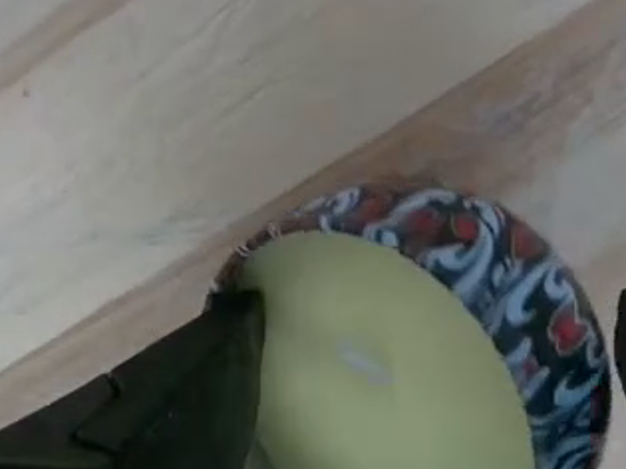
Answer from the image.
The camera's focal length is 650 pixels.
Q1. what is distance of the point at <62, 322> to the camera
(in millimeters)
A1. roughly 137 mm

Q2. what is distance of the point at <334, 14> to the camera
(in millimeters)
A2. roughly 106 mm

Q3. what is distance of the point at <163, 289> to the camera
(in millimeters)
A3. roughly 132 mm

Q4. what is distance of the point at <301, 257> to the camera
(in millimeters)
A4. roughly 101 mm

Q5. what is distance of the point at <132, 398> to the camera
(in millimeters)
A5. roughly 72 mm

Q6. what is distance of the point at <249, 10> to the camera
(in millimeters)
A6. roughly 106 mm

Q7. How far does the point at <203, 366> lie from the point of view of this shot (millimeters)?
A7. roughly 81 mm

